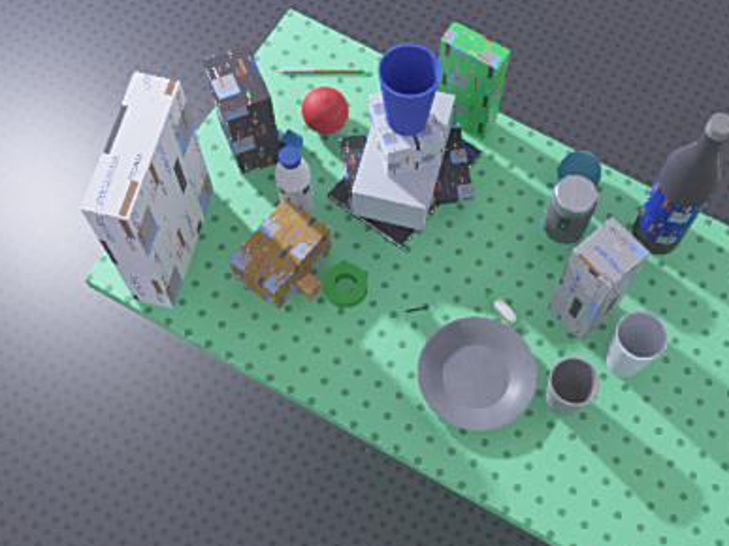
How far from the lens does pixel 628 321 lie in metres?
1.318

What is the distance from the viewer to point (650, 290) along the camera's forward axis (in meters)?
1.430

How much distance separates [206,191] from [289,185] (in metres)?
0.148

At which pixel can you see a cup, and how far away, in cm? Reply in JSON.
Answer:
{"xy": [571, 385], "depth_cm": 135.9}

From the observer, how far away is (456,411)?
1.346 m

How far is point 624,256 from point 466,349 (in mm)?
277

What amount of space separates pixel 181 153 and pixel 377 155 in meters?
0.280

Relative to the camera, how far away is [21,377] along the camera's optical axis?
215.1 cm

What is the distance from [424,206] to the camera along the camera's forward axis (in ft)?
4.540

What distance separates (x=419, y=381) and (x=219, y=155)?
1.579 ft

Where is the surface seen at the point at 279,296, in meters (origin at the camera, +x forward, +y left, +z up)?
(1.391, 0.120, -0.034)

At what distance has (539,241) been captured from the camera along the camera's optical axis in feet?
4.807

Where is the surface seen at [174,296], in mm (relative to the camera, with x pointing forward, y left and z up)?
(1416, 272, -35)

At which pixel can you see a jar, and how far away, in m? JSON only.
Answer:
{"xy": [569, 209], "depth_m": 1.371}

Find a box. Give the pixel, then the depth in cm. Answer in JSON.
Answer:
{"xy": [243, 110], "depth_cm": 137.1}

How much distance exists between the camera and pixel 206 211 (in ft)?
4.879

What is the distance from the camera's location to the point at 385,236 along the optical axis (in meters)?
1.468
